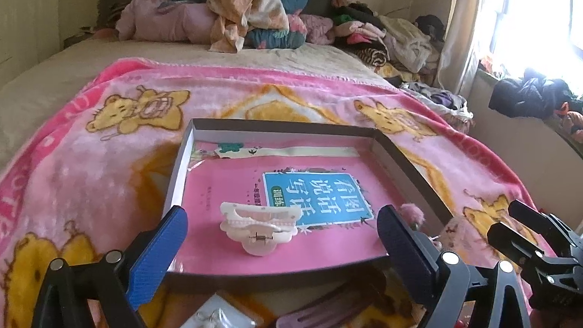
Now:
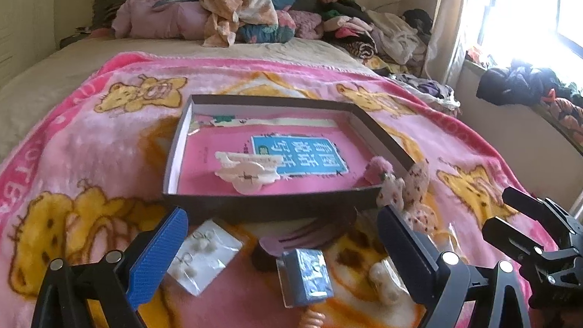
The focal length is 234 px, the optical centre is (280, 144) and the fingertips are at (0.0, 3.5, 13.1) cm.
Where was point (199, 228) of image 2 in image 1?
[204, 306]
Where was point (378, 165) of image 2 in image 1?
[409, 214]
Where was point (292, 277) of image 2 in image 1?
out of view
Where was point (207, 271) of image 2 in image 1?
out of view
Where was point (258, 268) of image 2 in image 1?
out of view
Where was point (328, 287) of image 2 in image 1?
out of view
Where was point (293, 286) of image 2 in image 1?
out of view
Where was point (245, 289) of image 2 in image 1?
out of view
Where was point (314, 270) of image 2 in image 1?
out of view
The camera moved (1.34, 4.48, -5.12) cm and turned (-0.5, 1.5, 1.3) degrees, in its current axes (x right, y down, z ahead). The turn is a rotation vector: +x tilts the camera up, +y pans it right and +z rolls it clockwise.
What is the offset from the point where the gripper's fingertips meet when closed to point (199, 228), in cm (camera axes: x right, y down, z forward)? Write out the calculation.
In image 1: (204, 306)
Lens distortion: too large to triangulate
Estimated depth ≈ 18.3 cm
Right of the camera ≈ -6.9 cm
Down from the camera ≈ 7.2 cm
From the fingertips = (right, down, depth) − fingertips = (-6.9, 7.2, 18.3) − (0.0, 3.5, 13.1) = (-6.9, 3.7, 5.2) cm
Would the fingertips close on that exact spot? no
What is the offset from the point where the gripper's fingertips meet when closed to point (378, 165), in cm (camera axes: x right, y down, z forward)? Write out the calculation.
In image 1: (409, 214)
Lens distortion: too large to triangulate
Estimated depth ≈ 27.0 cm
Right of the camera ≈ 12.2 cm
Down from the camera ≈ 2.6 cm
From the fingertips = (right, down, depth) − fingertips = (12.2, 2.6, 27.0) − (0.0, 3.5, 13.1) = (12.2, -0.9, 13.9) cm
Would the fingertips close on that exact spot? no
